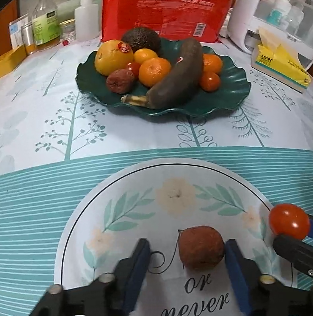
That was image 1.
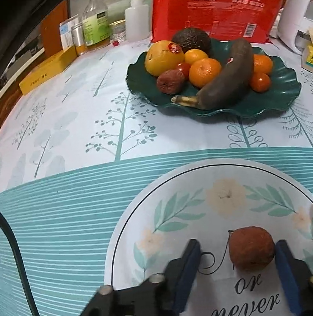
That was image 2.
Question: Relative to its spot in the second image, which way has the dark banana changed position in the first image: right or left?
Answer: left

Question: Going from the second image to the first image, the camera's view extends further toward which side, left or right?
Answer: right

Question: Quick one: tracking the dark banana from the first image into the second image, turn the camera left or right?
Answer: right

